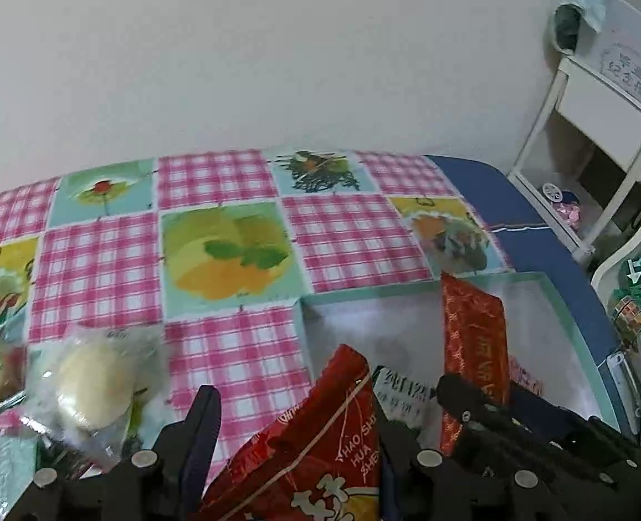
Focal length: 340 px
[request] Say the depth of the red snack bag at [312, 480].
[reply] 6.9 centimetres
[request] Hey, which is nearer the camera, the box at [422, 292] or pixel [357, 483]?
[reply] pixel [357, 483]
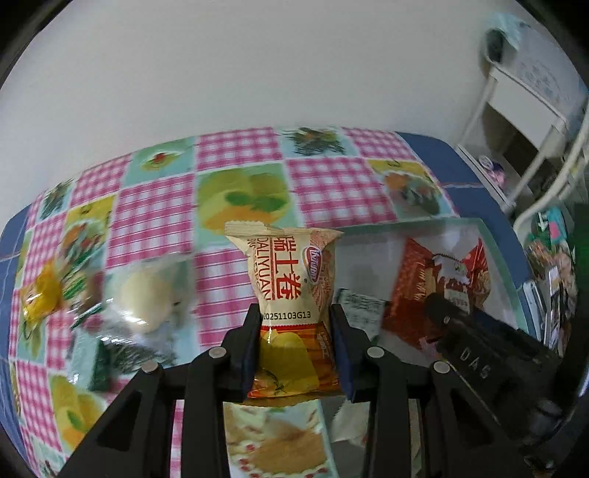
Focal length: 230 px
[request] Say the depth of the cream-and-orange Swiss-roll packet at [285, 291].
[reply] 9.8 centimetres
[request] Hey, which is nearer the camera, the checked tablecloth at [155, 217] or pixel [443, 366]?
[reply] pixel [443, 366]
